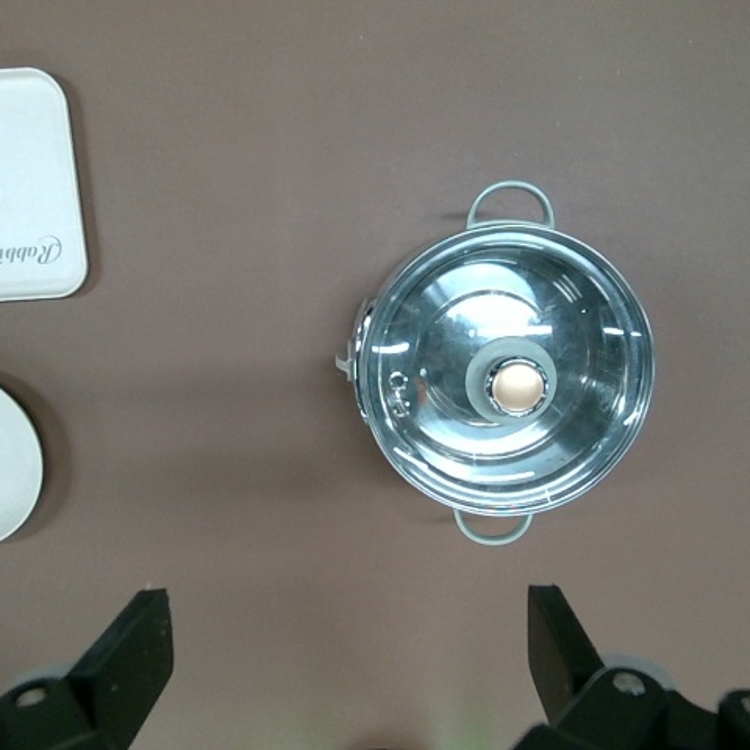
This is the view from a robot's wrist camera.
The pot has a width of 248 millimeters.
In this image, the depth of the pot is roughly 460 millimeters.
